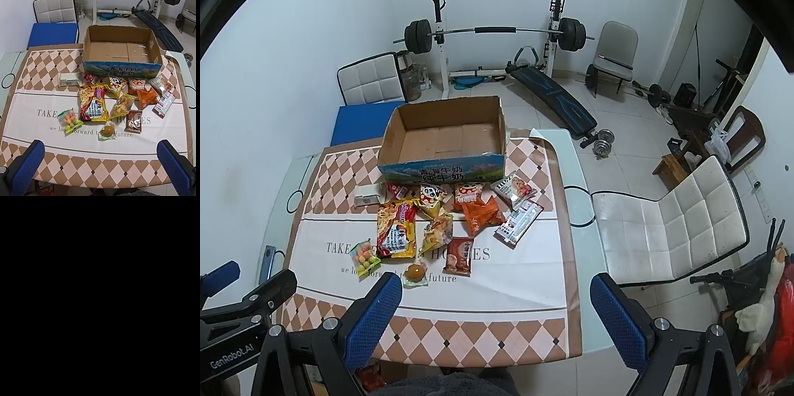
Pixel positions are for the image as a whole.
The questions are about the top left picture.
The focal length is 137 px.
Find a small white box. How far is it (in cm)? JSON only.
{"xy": [69, 79], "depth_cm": 58.3}
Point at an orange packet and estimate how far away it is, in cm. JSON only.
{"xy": [146, 97], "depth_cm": 53.8}
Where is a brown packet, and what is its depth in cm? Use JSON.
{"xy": [134, 122], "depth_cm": 50.8}
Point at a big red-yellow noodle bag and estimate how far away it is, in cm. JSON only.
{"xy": [94, 105], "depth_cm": 52.4}
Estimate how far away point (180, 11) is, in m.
1.713
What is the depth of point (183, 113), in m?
0.516
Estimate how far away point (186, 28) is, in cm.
188.8
